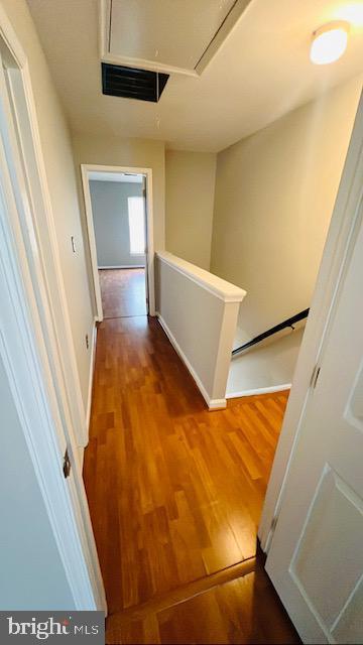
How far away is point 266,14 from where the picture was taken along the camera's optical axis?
114cm

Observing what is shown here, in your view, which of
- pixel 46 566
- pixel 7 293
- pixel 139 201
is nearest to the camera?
pixel 7 293

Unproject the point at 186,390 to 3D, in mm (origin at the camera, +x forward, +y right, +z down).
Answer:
(2199, 42, 625)

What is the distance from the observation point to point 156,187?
3.21m

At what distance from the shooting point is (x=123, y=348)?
9.54 ft

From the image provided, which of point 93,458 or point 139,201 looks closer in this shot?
point 93,458

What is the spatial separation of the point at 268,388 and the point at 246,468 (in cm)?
90

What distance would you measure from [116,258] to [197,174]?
3789mm

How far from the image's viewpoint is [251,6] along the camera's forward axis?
42.7 inches

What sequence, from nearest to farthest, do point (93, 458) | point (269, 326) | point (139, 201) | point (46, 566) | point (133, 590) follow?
point (46, 566)
point (133, 590)
point (93, 458)
point (269, 326)
point (139, 201)

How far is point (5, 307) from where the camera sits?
43 centimetres

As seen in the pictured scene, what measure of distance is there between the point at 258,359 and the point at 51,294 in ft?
7.55

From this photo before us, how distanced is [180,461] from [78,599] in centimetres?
85

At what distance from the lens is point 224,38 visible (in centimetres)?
126

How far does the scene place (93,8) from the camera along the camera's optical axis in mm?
1120

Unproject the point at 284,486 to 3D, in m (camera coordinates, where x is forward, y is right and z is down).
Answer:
(0.93, 0.40, 0.64)

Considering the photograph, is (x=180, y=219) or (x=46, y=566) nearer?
(x=46, y=566)

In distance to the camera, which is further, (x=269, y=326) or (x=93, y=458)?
(x=269, y=326)

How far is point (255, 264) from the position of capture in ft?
9.45

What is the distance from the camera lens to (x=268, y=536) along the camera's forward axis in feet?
3.48

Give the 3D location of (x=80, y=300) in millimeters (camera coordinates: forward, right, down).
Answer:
(2129, -900, -193)

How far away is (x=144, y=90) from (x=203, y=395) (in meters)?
2.44

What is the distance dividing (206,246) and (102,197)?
3698mm
